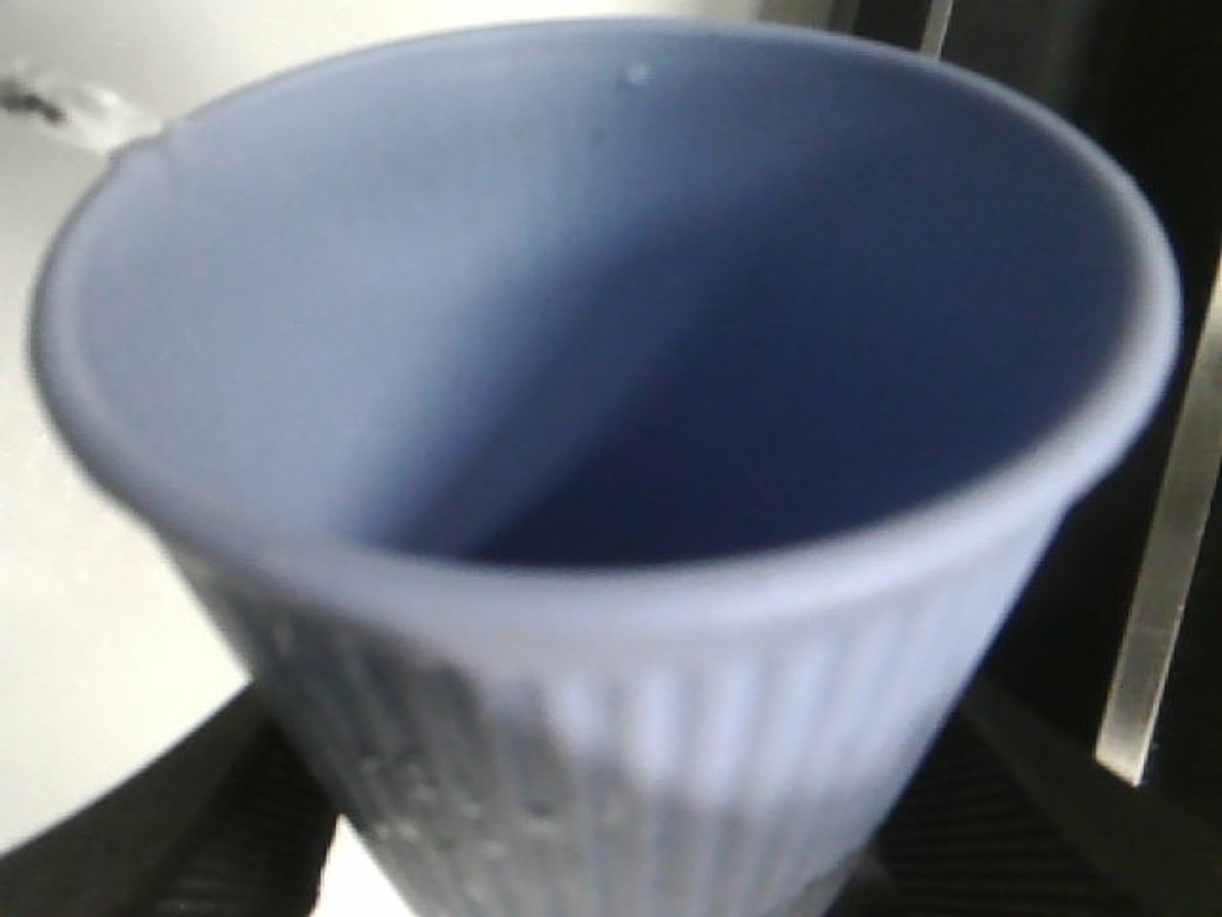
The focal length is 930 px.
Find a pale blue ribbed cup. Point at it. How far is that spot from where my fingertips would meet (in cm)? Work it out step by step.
Where the fingertips would meet: pixel (623, 692), depth ≈ 11.7 cm
Pale blue ribbed cup: pixel (613, 405), depth ≈ 12.4 cm
Forward = object depth - fingertip depth = 12.4 - 11.7 = 0.7 cm
Right of the fingertips ≈ -0.1 cm
Down from the fingertips ≈ -3.6 cm
Total distance = √(forward² + right² + down²) = √(0.7² + (-0.1)² + (-3.6)²) = 3.7 cm
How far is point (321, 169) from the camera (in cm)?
9.2
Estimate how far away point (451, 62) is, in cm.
9.6
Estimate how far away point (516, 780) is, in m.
0.060
